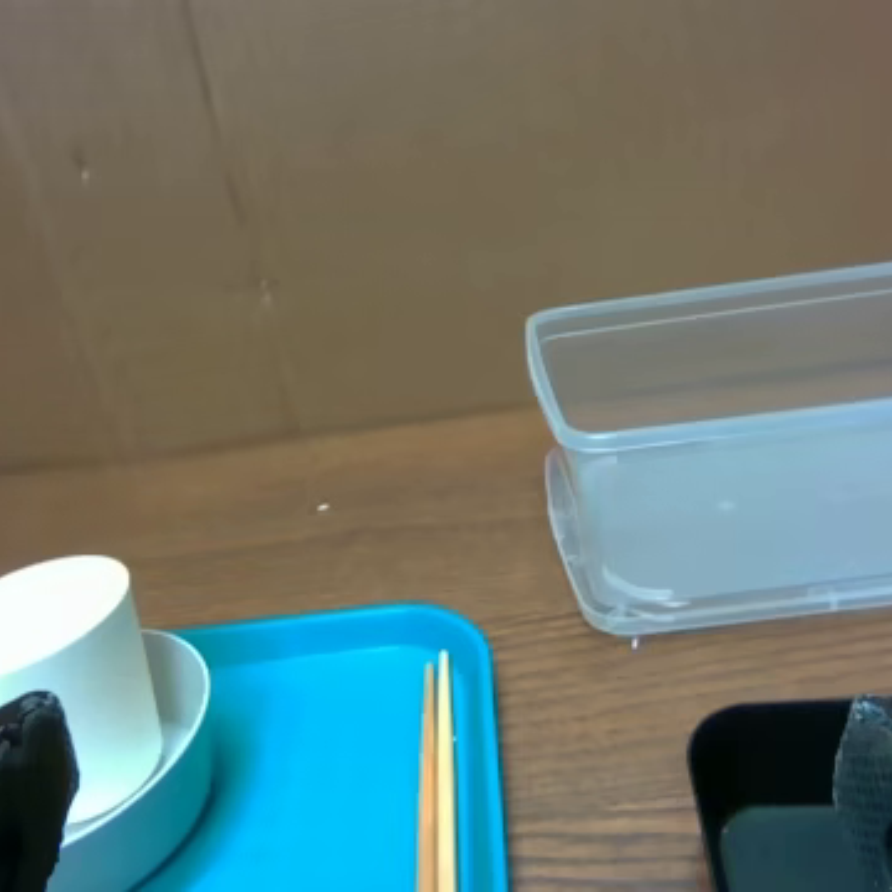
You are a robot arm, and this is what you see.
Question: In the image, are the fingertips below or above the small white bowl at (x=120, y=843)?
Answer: above

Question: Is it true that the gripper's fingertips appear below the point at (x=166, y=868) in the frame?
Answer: no

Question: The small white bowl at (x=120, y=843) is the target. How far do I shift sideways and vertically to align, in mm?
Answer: left: 113, down: 164

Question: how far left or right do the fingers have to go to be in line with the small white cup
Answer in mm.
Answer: left: 133

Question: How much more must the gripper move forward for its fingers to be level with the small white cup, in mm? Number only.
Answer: 148

